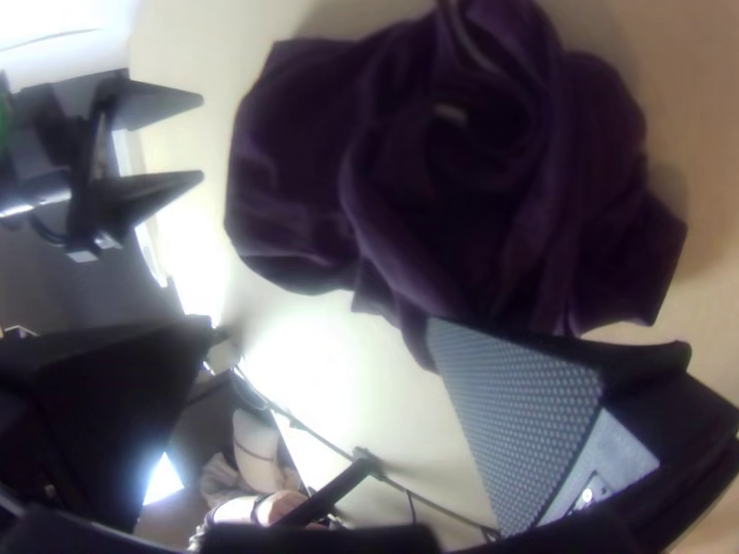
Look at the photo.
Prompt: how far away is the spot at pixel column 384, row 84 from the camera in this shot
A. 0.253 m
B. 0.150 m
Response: B. 0.150 m

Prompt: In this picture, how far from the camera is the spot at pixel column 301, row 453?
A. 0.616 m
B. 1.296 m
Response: A. 0.616 m

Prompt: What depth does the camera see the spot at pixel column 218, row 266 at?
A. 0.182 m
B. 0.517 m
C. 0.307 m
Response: B. 0.517 m

